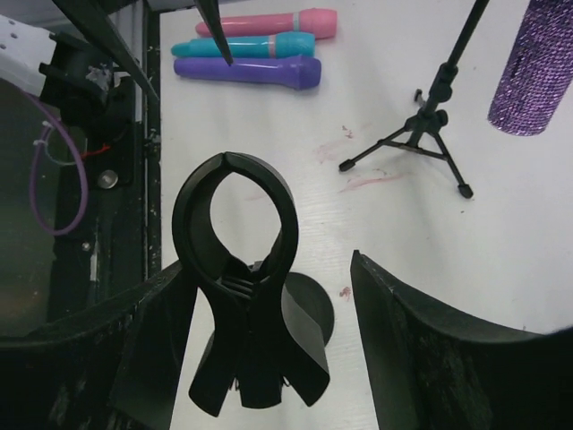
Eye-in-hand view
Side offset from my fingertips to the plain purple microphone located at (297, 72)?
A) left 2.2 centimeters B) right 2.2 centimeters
B)
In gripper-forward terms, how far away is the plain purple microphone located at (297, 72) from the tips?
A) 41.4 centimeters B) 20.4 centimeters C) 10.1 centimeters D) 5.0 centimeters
A)
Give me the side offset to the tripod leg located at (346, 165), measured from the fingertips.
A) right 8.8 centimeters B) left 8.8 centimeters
A)
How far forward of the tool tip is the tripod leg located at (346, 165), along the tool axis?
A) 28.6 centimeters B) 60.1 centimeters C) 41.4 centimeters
A)
